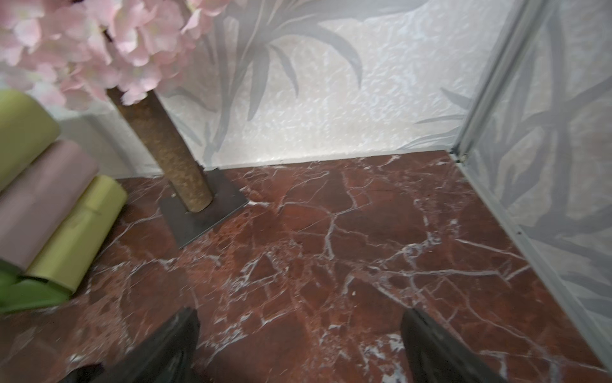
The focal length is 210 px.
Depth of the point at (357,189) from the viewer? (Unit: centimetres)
Around 42.5 cm
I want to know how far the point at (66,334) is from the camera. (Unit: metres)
Around 0.304 m
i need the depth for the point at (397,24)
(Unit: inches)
Around 14.2 in
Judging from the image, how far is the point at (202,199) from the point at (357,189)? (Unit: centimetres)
Around 30.2 cm
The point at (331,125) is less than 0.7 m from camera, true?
Yes
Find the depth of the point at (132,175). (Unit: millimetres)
Around 572 mm
